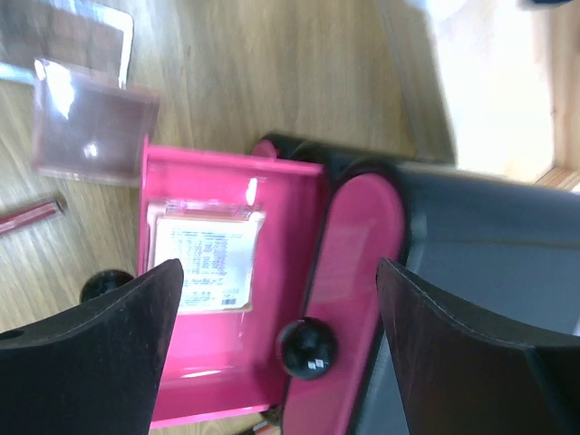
Which way must you shift to be aligned with the round dark compact seen at column 306, row 342: left or right?
[A] right [B] left
A
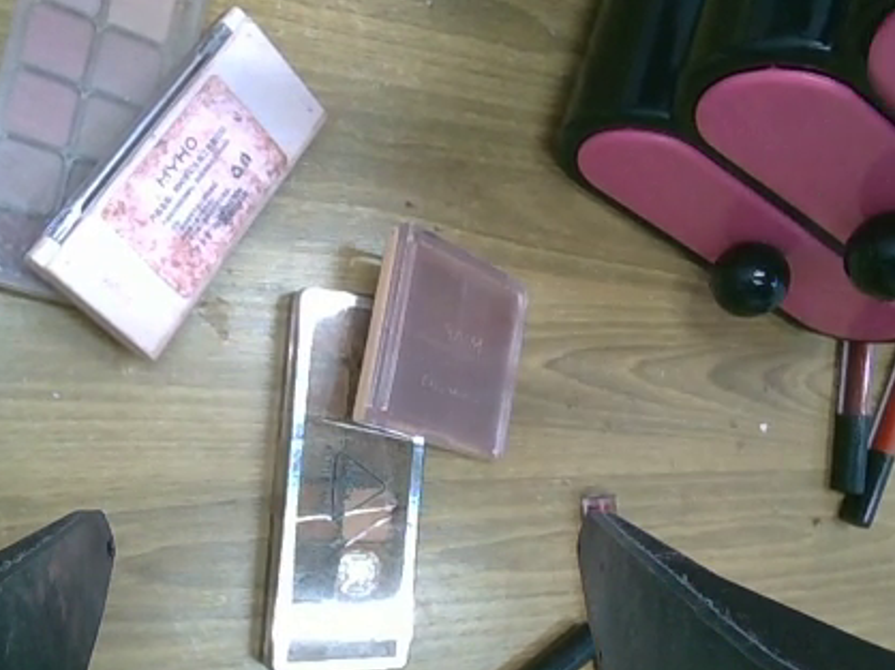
Which way must you shift to be aligned with the long eyeshadow palette seen at column 108, row 18: left or right?
[A] right [B] left
B
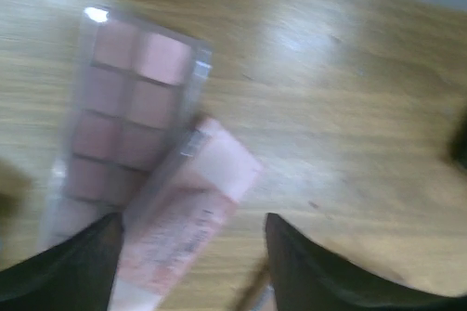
Which way must you shift to be aligned with the long eyeshadow palette seen at column 143, row 72: left or right?
[A] left [B] right
A
